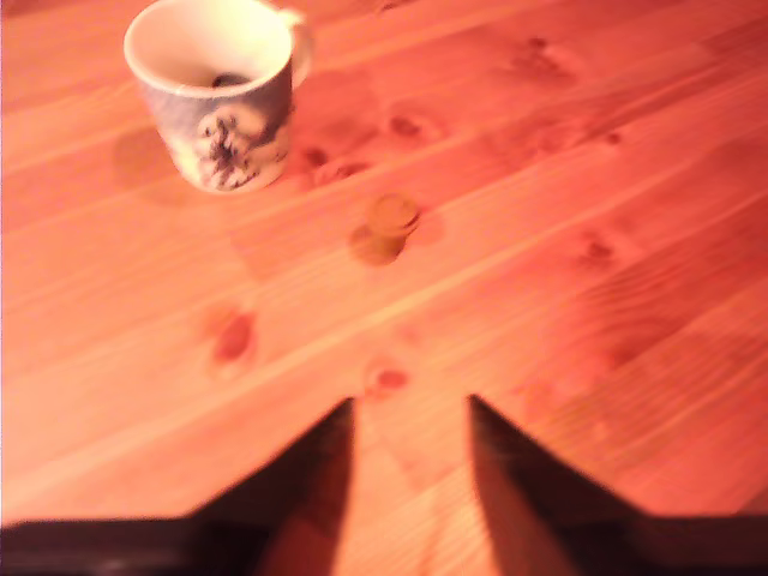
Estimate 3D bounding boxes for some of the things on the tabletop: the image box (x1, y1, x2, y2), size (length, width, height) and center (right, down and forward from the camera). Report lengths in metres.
1. small wooden knob: [352, 193, 420, 265], [0.035, 0.024, 0.033], [0.000, -0.033, 0.309] m

